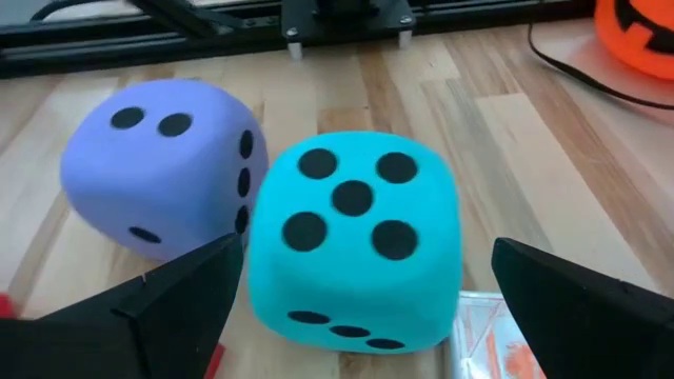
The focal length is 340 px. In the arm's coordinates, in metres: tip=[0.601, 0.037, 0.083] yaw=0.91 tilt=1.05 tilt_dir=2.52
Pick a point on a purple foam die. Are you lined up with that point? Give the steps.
Purple foam die: at (158, 167)
Going straight down, the gripper lands at: (369, 253)
Offset right in the image ≈ -0.091 m
Offset up in the image ≈ 0.049 m
Image right, in the arm's axes = (cos(yaw), sin(yaw)) = (cos(0.91), sin(0.91)) = (0.614, 0.790)
Image up, in the arm's axes = (-sin(yaw), cos(yaw)) = (-0.790, 0.614)
Move = offset right × image right + offset up × image up = -0.091 × (0.614, 0.790) + 0.049 × (-0.790, 0.614) = (-0.095, -0.042) m
New position = tip + move = (0.601, 0.037) + (-0.095, -0.042) = (0.506, -0.005) m
Distance to move = √((-0.095)² + (-0.042)²) = 0.104 m
Lined up (within 0.02 m)? 0.104 ≥ 0.02, so no
